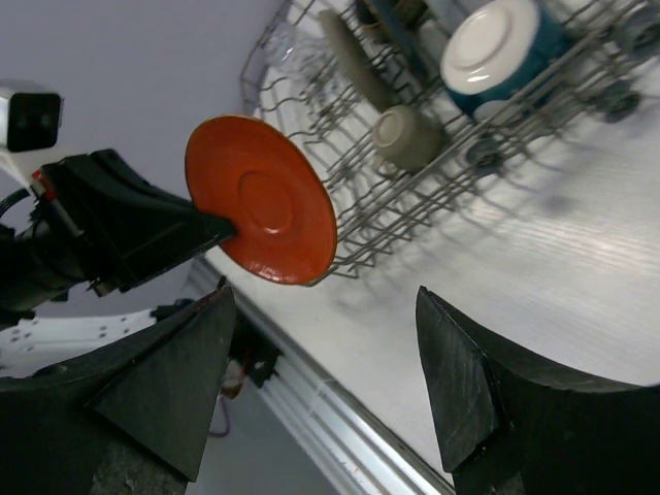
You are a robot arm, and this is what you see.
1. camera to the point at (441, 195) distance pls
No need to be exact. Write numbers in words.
Forty-three centimetres.
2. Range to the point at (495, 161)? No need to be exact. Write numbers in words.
Thirty-two centimetres.
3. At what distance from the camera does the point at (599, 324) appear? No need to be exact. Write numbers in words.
Thirty-one centimetres.
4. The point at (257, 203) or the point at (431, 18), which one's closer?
The point at (257, 203).
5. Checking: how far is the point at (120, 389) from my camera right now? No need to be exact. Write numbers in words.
Seven centimetres.
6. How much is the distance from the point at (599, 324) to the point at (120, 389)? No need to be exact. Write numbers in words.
Thirty-four centimetres.
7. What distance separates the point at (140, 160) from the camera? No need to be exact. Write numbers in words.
Seventy-seven centimetres.
